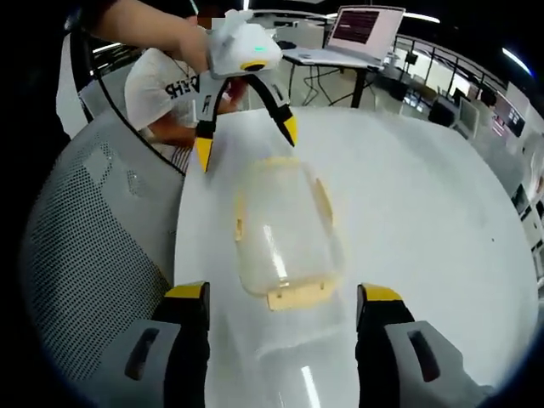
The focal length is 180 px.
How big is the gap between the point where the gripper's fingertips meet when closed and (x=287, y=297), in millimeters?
35

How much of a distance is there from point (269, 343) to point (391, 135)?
0.485m

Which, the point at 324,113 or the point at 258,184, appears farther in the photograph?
the point at 324,113

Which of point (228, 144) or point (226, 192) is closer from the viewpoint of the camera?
point (226, 192)

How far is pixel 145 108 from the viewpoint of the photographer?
369mm

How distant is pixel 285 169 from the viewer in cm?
26.9

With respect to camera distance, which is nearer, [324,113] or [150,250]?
[150,250]

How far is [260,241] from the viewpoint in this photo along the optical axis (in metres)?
0.197

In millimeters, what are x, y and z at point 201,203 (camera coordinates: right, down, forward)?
(-106, -5, 230)

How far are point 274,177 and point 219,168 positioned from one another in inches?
3.57

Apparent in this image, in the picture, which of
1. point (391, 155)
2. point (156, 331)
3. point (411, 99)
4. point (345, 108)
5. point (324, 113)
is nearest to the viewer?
point (156, 331)

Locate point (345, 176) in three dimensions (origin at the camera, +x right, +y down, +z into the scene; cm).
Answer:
(10.3, -4.7, 26.4)

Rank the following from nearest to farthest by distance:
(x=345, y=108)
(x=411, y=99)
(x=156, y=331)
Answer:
(x=156, y=331) < (x=345, y=108) < (x=411, y=99)

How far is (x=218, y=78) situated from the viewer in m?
0.166

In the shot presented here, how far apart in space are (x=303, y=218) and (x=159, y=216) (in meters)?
0.191

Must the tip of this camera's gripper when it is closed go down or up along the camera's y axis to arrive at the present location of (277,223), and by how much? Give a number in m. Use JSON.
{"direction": "up", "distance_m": 0.036}

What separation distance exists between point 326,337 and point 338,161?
258 mm

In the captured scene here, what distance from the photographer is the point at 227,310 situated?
151 mm

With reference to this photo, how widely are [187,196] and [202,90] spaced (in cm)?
14.8

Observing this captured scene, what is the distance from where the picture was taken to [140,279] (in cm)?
14.9

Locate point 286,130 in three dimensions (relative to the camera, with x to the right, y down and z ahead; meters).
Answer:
(0.010, -0.111, 0.245)

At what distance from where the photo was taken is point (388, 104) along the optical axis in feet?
8.912

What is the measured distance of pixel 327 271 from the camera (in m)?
0.177

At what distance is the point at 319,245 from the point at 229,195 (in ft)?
0.440

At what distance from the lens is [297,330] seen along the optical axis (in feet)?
0.462

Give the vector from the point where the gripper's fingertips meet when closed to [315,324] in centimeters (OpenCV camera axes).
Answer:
(2.4, 5.7, 1.6)

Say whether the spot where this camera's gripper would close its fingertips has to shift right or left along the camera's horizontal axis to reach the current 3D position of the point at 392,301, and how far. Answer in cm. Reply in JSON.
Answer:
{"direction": "right", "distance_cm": 4.8}
